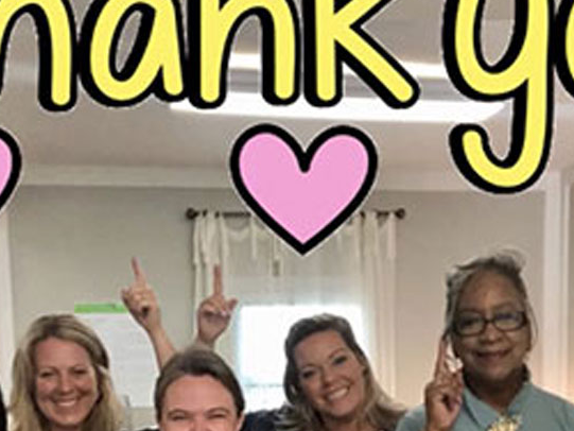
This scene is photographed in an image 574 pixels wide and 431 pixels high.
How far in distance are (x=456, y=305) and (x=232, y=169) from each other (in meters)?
0.45

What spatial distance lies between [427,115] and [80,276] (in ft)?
6.29

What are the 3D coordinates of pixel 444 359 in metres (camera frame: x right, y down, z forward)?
(0.24, 0.22, 1.37)

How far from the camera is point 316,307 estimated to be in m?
3.82

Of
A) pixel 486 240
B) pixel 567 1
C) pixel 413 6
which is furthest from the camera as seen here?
pixel 486 240

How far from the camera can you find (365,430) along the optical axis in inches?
57.8

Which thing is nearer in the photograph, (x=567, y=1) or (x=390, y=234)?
(x=567, y=1)

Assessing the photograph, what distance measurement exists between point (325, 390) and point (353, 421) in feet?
0.25

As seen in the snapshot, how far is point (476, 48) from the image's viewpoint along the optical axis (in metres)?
1.07

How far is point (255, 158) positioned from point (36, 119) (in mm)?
1363

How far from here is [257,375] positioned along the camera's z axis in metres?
3.60

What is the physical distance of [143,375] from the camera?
11.7 ft

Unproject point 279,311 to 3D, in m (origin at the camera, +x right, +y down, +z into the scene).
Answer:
(-0.03, 0.39, 3.74)

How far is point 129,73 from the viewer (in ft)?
3.46

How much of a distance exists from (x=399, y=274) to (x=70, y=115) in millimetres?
1865

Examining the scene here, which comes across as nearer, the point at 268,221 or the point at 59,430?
the point at 268,221

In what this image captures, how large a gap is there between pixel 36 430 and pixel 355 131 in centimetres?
68

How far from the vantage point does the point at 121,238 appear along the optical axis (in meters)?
3.72

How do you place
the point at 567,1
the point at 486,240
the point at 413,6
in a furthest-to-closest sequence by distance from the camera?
the point at 486,240 → the point at 413,6 → the point at 567,1

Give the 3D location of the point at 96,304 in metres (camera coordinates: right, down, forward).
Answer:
(-0.77, 0.36, 3.68)

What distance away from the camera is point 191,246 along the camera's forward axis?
3752 mm

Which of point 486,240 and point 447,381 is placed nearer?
point 447,381

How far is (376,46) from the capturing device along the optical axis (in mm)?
1066
